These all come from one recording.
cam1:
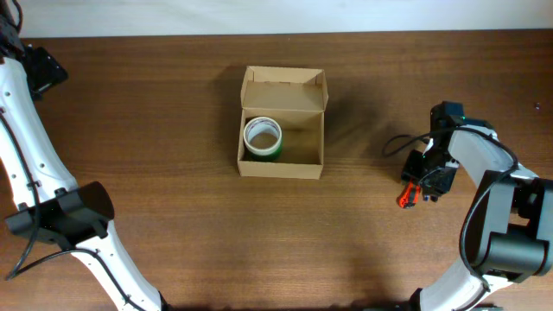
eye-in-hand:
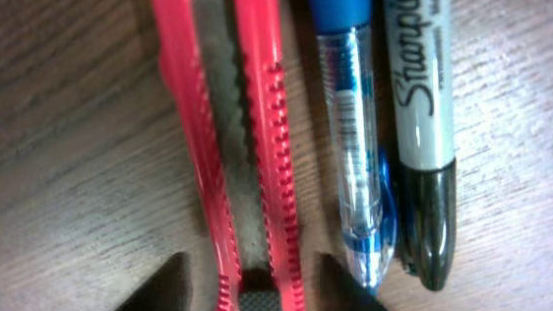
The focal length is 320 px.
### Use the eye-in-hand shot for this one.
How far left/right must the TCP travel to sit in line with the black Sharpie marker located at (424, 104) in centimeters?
Right 3.8 centimetres.

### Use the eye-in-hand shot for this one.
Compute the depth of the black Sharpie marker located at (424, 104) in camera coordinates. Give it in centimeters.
7.1 centimetres.

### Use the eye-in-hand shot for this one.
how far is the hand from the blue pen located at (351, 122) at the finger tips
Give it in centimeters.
5.1 centimetres.

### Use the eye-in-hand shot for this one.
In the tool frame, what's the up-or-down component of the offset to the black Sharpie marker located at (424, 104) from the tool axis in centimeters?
Up 5.1 centimetres.

